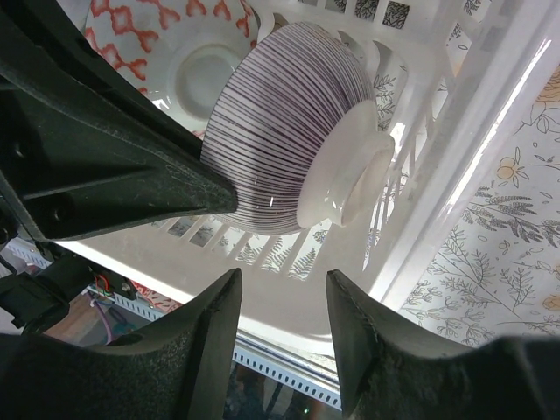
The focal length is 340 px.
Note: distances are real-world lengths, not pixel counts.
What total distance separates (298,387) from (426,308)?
0.28 m

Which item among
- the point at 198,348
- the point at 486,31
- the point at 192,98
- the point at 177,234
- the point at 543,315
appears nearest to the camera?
the point at 198,348

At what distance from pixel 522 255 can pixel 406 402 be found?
0.29 metres

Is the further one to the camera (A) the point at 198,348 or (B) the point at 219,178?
(B) the point at 219,178

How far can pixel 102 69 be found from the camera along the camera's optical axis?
13.0 centimetres

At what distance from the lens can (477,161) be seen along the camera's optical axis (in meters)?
0.12

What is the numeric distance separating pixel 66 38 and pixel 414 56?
0.619 feet

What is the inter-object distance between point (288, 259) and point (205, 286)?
0.204 ft

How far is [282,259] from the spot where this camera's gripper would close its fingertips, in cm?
11.3

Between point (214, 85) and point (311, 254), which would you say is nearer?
point (214, 85)

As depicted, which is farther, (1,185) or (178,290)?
(178,290)

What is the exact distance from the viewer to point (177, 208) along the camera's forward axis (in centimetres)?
14.8

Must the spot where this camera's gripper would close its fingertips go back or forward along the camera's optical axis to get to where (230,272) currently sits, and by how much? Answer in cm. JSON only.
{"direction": "back", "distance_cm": 2.1}

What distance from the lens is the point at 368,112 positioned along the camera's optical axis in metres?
0.16

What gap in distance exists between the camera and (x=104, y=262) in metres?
0.25

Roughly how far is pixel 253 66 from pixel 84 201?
0.296ft

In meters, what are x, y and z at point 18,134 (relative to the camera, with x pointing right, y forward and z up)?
(-0.093, 0.119, 0.028)

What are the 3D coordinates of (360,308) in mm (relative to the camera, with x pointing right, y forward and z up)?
(21, 90, -25)

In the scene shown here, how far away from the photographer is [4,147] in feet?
0.38

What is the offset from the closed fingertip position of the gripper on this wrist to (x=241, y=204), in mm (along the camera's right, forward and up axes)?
(-17, 0, 23)

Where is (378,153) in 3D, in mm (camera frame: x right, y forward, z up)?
(45, 163, 29)

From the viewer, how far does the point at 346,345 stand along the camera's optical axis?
0.10 meters

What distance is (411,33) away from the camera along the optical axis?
0.710 feet

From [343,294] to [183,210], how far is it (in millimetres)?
80

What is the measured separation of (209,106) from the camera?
208 millimetres

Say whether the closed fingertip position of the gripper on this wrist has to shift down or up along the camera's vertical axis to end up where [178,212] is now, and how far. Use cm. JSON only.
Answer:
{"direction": "up", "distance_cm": 2.0}

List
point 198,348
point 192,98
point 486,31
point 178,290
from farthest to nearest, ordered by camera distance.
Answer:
point 178,290 > point 192,98 > point 486,31 > point 198,348
